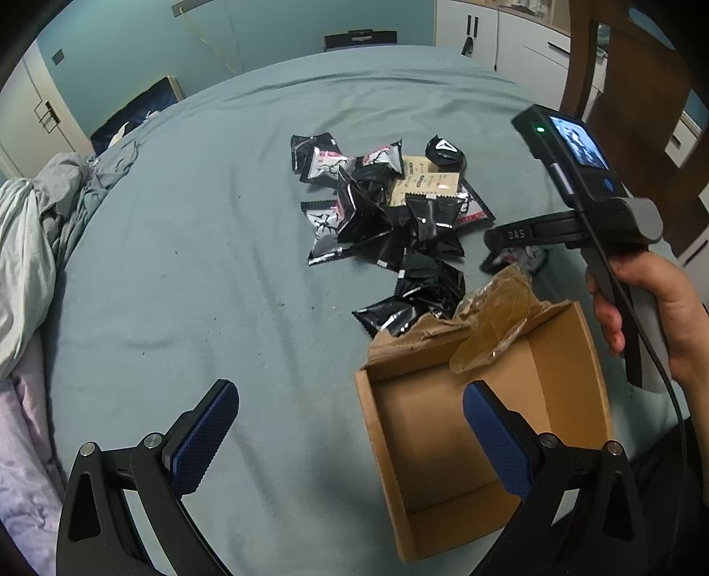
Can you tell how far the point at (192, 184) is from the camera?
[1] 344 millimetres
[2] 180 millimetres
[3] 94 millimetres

[1]

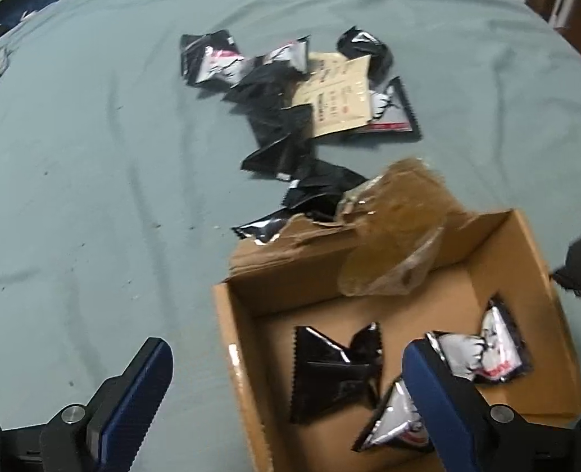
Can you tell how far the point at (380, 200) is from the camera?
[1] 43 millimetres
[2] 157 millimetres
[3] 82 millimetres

[2]

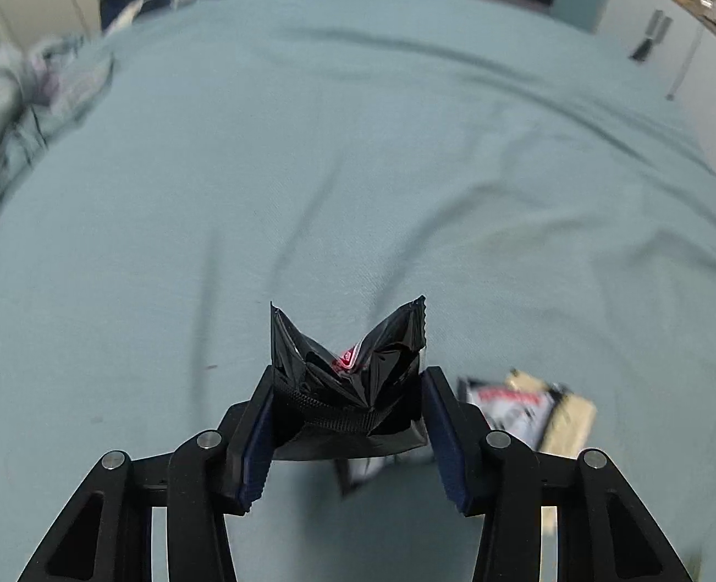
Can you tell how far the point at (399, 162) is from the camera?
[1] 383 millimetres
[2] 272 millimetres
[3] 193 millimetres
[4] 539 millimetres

[2]

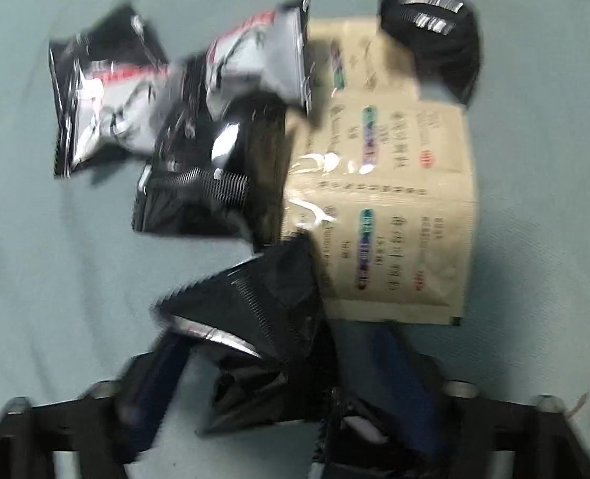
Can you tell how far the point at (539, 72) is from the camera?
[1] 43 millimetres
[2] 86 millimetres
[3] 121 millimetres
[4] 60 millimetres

[3]

